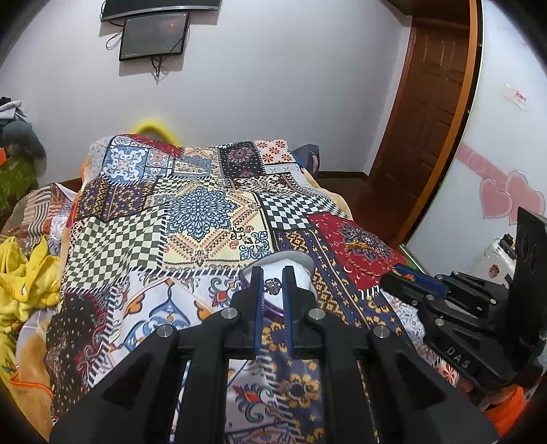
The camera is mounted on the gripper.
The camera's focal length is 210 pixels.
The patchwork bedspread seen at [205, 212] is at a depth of 0.34m.
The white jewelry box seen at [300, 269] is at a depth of 0.27m.
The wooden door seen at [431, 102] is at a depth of 1.19m.
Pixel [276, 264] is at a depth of 0.28m.
